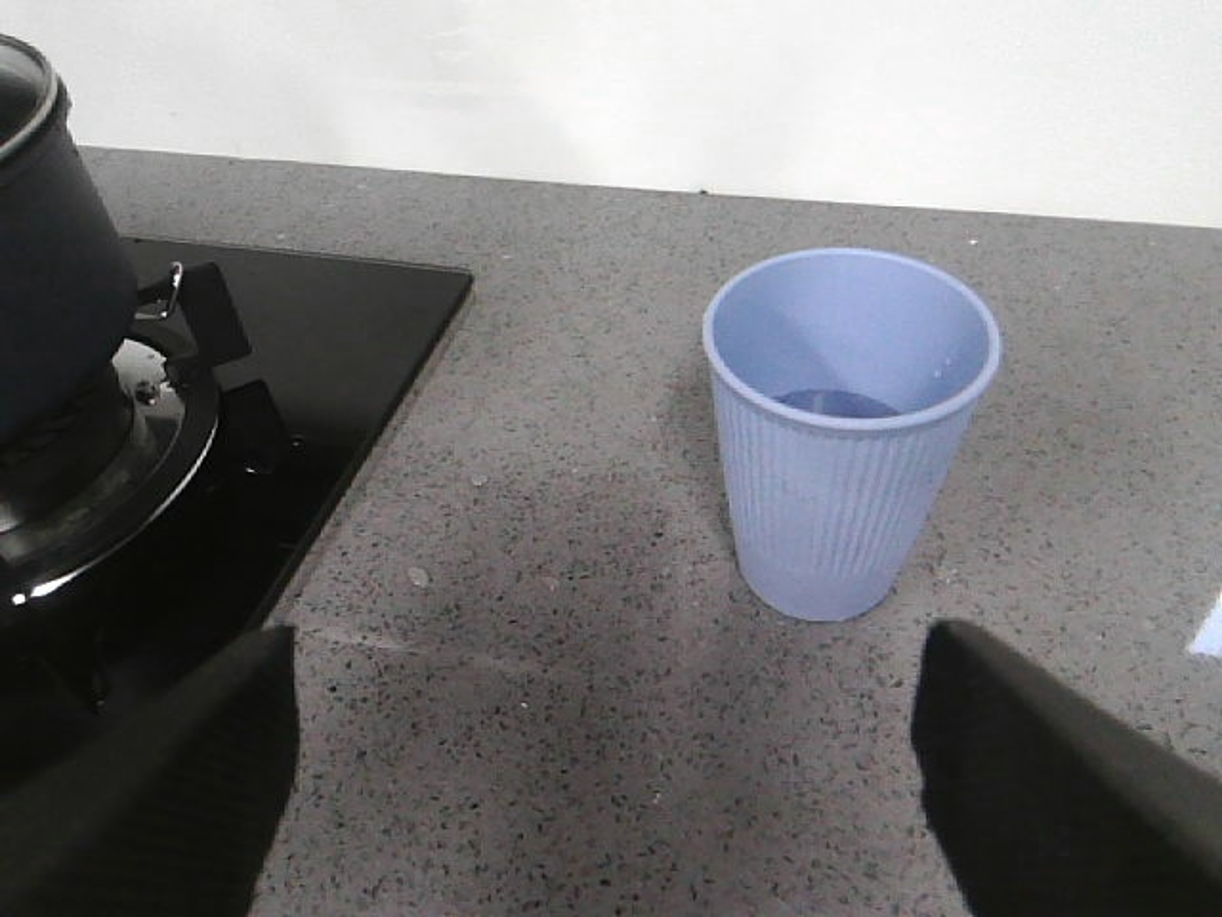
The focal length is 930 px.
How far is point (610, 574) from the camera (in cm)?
34.6
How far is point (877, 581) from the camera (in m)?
0.309
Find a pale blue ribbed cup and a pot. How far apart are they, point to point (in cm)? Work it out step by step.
Pale blue ribbed cup: pixel (863, 335), depth ≈ 31.4 cm
Pot: pixel (65, 268), depth ≈ 31.2 cm
Gap in the image plane ≈ 26.6 cm
Depth gap = 31.4 - 31.2 = 0.2 cm
Distance = √(gap in the image plane² + depth gap²) = √(26.6² + 0.2²) = 26.6 cm
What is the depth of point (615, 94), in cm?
50.4
